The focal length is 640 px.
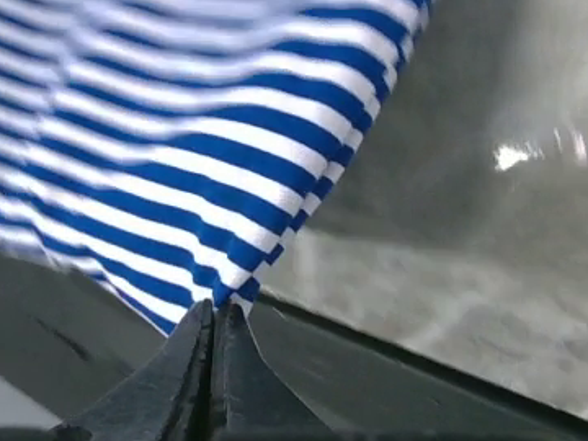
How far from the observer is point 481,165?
0.184 metres

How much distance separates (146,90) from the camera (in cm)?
19.4

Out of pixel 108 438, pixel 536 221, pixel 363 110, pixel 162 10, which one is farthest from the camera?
pixel 162 10

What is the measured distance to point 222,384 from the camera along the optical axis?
94 mm

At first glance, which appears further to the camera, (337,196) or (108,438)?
(337,196)

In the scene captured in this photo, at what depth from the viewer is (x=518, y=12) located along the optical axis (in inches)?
6.70

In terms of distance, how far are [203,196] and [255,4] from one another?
59 millimetres

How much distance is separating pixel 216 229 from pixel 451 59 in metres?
0.081

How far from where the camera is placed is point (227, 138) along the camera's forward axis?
16.8 centimetres

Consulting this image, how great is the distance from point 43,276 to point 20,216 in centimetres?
13.0

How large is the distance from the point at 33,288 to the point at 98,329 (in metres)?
0.054

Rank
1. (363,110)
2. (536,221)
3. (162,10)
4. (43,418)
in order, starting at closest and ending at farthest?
1. (363,110)
2. (536,221)
3. (162,10)
4. (43,418)

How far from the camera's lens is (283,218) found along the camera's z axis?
154mm

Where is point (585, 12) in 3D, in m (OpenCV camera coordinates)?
(0.070, -0.050, 0.162)

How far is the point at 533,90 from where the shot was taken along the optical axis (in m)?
0.172

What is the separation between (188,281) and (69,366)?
7.82 inches

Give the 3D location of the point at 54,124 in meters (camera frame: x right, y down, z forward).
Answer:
(-0.078, -0.031, 0.203)

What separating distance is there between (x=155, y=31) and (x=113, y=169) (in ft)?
0.149

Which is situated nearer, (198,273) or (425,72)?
(198,273)

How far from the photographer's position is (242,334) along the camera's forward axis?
0.120m

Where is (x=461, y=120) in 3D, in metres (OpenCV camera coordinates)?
(0.046, -0.028, 0.185)

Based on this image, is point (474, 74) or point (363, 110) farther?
point (474, 74)

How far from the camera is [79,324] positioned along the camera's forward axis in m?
0.313
